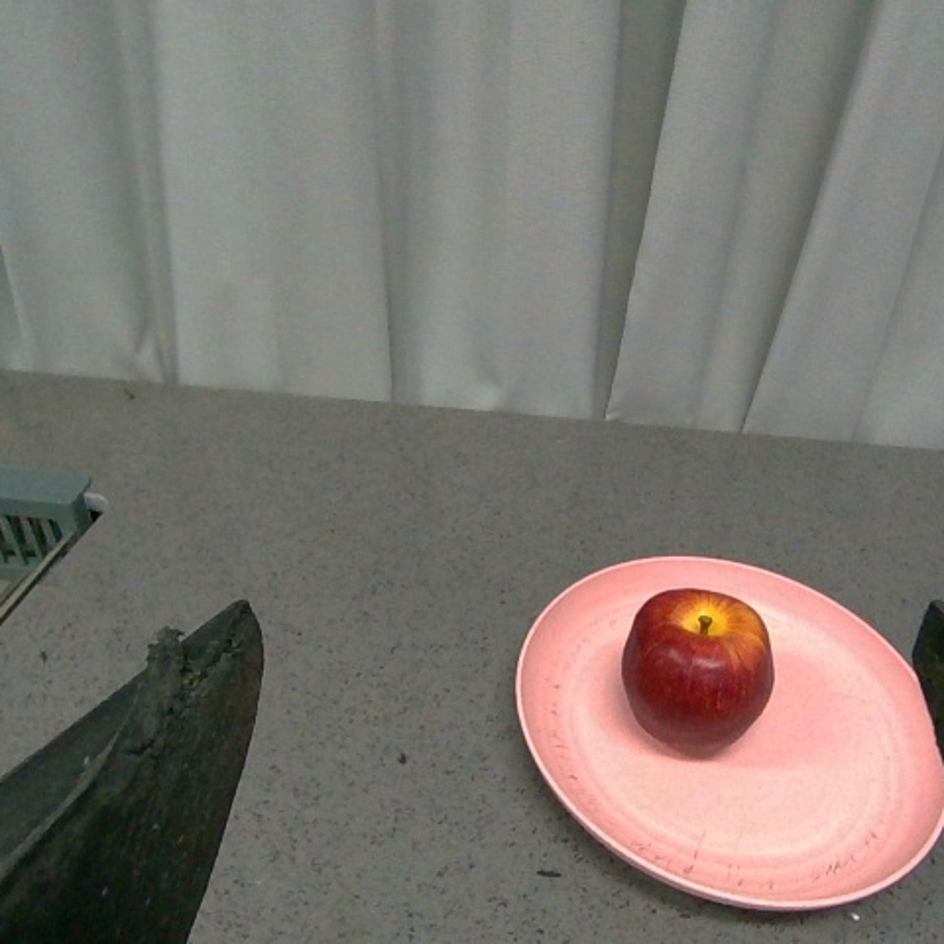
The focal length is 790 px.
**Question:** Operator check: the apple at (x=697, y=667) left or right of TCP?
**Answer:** right

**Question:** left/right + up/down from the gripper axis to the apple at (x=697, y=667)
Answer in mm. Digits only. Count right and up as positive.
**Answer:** [81, -197]

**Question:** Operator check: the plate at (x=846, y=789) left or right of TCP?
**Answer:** right

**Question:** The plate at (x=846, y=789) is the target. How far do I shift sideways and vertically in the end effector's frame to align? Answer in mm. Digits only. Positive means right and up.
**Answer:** [164, -269]

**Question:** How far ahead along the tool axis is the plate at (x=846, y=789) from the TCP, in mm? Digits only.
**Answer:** 189

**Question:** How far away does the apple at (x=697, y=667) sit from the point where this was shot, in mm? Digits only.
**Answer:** 375

